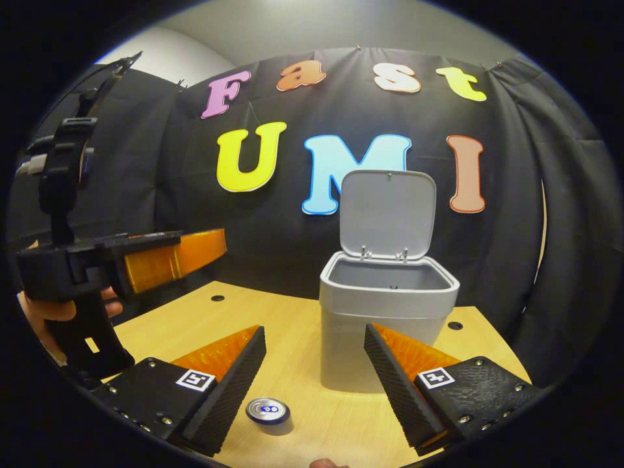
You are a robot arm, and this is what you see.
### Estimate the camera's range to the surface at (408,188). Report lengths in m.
0.358 m.

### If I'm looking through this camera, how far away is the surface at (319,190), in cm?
62.8 cm.

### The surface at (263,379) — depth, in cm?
30.7 cm.

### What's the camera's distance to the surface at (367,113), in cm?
57.1 cm.

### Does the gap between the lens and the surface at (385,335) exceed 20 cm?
No.

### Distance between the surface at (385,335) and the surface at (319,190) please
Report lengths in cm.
56.0 cm.

